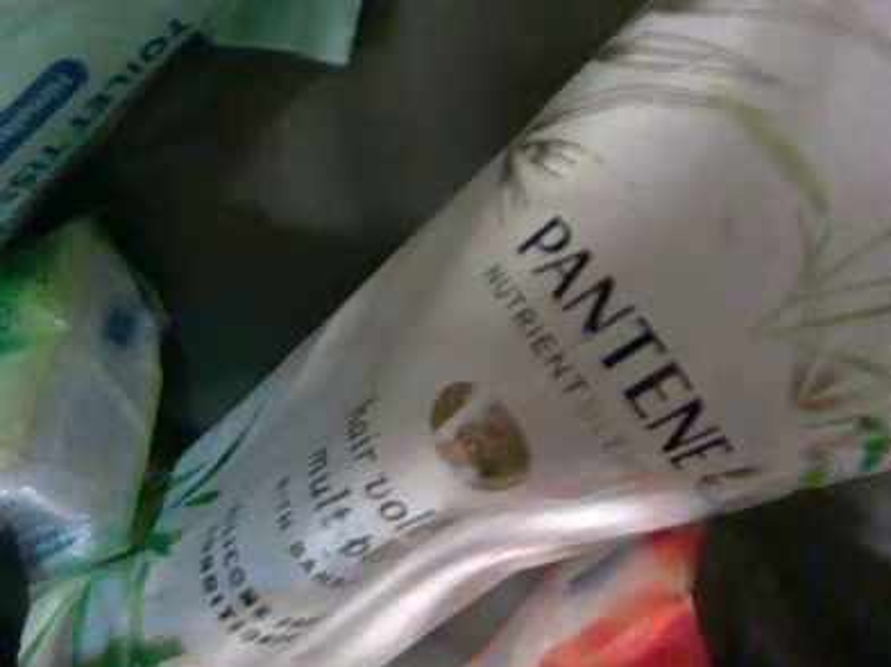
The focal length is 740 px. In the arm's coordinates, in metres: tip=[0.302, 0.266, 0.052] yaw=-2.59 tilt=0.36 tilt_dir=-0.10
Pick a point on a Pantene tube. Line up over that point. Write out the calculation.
Pantene tube: at (613, 323)
Spot straight below the gripper: (355, 561)
Error right in the picture ≈ 0.028 m
Error up in the picture ≈ 0.037 m
Picture right, in the arm's axes = (cos(yaw), sin(yaw)) = (cos(-2.59), sin(-2.59)) = (-0.852, -0.524)
Picture up, in the arm's axes = (-sin(yaw), cos(yaw)) = (0.524, -0.852)
Move = error right * picture right + error up * picture up = 0.028 * (-0.852, -0.524) + 0.037 * (0.524, -0.852) = (-0.004, -0.046) m
Goal = tip + move = (0.302, 0.266) + (-0.004, -0.046) = (0.298, 0.220) m
Length of the move = sqrt((-0.004)^2 + (-0.046)^2) = 0.046 m
Lined up already (within 0.02 m)? 0.046 >= 0.02, so no
